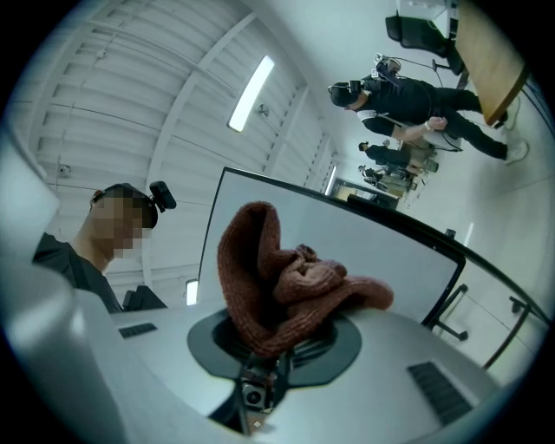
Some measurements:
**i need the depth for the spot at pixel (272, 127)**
2.05 m

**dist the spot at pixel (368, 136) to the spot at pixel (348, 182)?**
2.16 m

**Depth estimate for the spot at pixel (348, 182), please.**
4.57 m

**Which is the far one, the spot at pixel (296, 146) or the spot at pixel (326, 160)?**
the spot at pixel (326, 160)

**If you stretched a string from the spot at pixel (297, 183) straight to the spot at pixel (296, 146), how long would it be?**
0.95 m

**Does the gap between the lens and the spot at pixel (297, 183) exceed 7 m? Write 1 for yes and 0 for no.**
0

